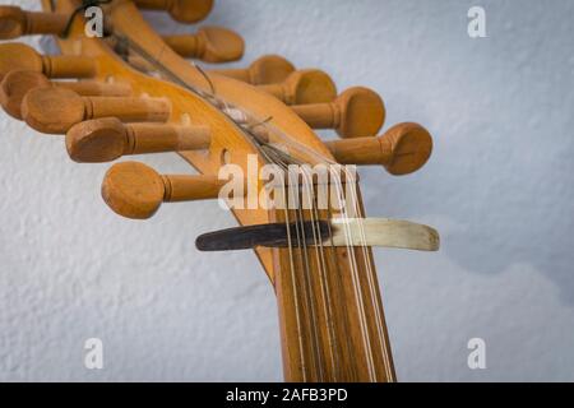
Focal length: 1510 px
which one is more distant the wooden tuning peg @ x=86, y=109 or the spot at x=86, y=267

spot at x=86, y=267

depth check: the spot at x=468, y=332 vs the spot at x=198, y=142, which is farther

spot at x=468, y=332

The spot at x=494, y=28 is how far from the camera in millimeters? Digits only.

884

Distance, the wooden tuning peg @ x=86, y=109 to the spot at x=86, y=267 in millimeters? Digits only.

211

